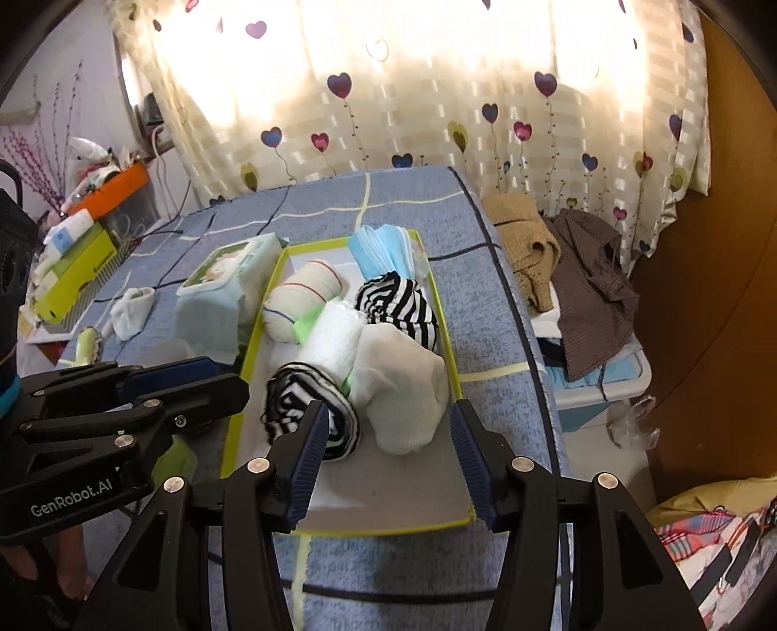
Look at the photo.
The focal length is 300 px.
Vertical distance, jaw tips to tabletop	7.4 cm
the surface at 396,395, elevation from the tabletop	4.3 cm
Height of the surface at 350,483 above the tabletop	0.0 cm
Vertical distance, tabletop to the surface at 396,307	4.3 cm
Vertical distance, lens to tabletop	19.5 cm
